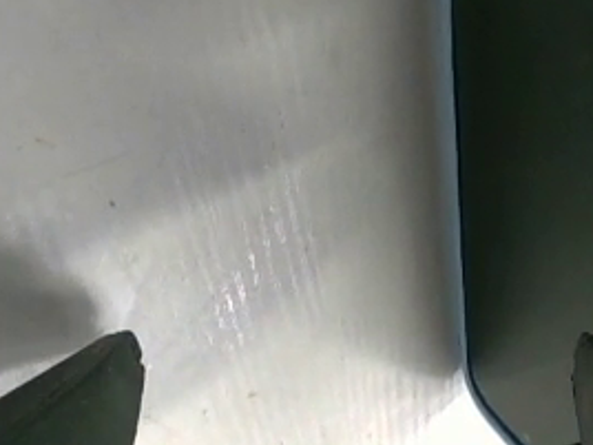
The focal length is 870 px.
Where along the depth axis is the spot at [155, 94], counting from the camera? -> 14.0 cm
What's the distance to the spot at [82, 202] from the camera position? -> 14.0 cm
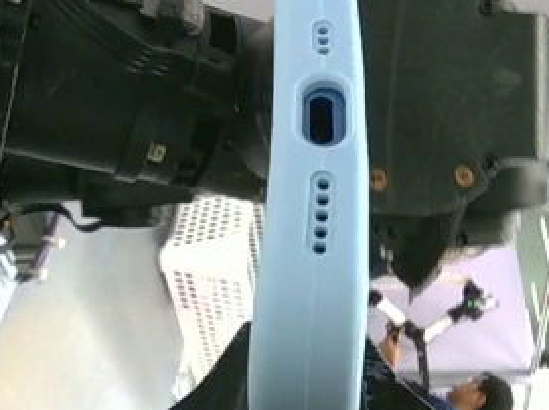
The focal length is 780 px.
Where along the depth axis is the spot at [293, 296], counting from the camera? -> 8.6 cm
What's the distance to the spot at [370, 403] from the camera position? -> 9.8 cm
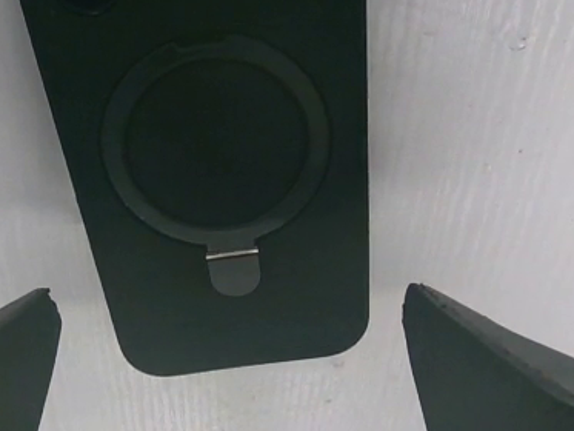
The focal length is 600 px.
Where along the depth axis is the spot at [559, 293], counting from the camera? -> 19.9 cm
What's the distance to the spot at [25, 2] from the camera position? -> 12.5 cm
